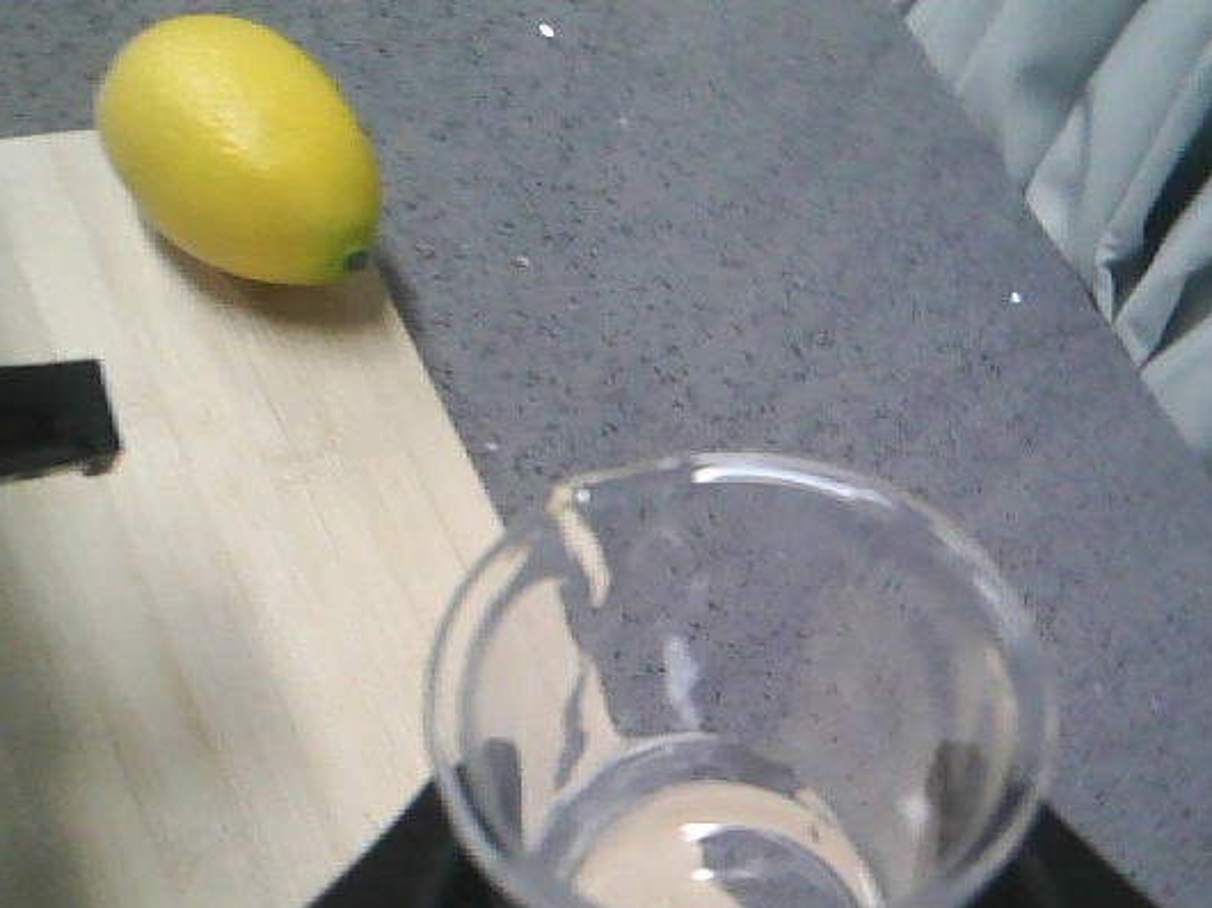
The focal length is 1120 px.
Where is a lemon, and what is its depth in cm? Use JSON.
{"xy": [236, 147], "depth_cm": 30.0}
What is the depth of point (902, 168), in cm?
53.6
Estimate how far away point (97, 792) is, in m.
0.274
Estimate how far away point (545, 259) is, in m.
0.423
